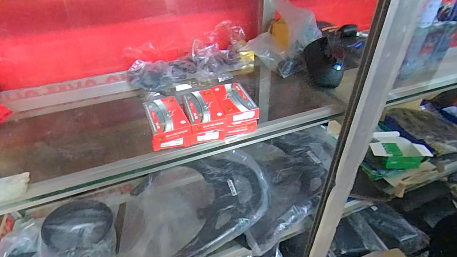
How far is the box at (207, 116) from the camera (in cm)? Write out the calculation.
Opposite edges: (199, 90), (210, 141)
Actual size ~ 8.9 cm
Apparent size = sqrt((210 - 199)**2 + (141 - 90)**2) = 52 px
Focal length ~ 260 px
Depth = focal length * actual size / apparent size = 260 * 8.9 / 52 = 44.5 cm
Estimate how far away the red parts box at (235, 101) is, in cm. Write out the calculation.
Opposite edges: (228, 83), (246, 121)
Actual size ~ 7.3 cm
Apparent size = sqrt((246 - 228)**2 + (121 - 83)**2) = 42 px
Depth = focal length * actual size / apparent size = 260 * 7.3 / 42 = 45.2 cm
